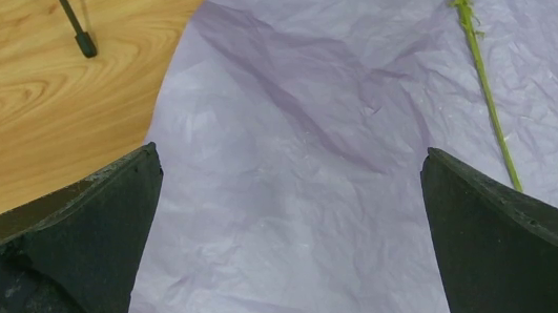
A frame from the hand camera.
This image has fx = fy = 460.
[request] distance from camera to the lilac paper sheet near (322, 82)? No need to be exact.
[reply] About 35 cm.
[request] Is the lilac paper sheet on the left or right of the gripper as seen in the photo?
[reply] Going by the photo, right.
